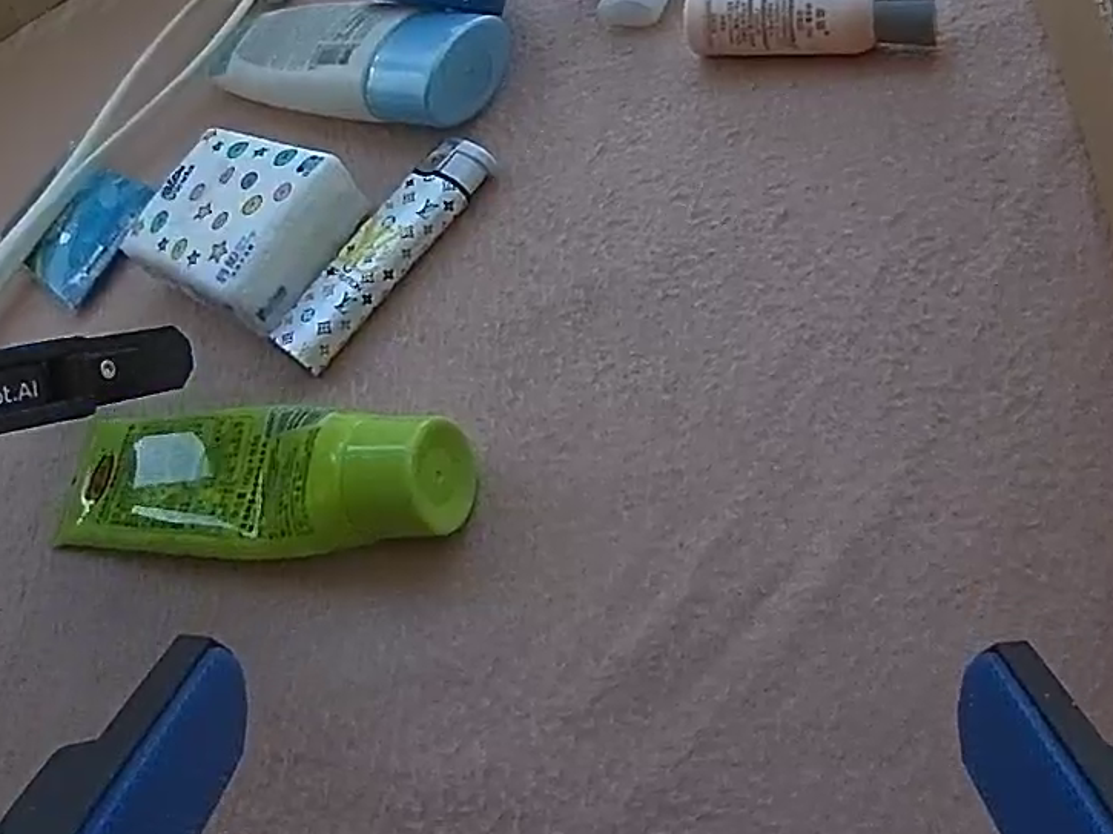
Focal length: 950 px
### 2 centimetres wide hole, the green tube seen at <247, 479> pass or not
no

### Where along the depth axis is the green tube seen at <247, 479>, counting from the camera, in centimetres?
22.4

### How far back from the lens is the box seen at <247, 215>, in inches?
10.4

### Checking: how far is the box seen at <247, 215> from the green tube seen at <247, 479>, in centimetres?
8.6

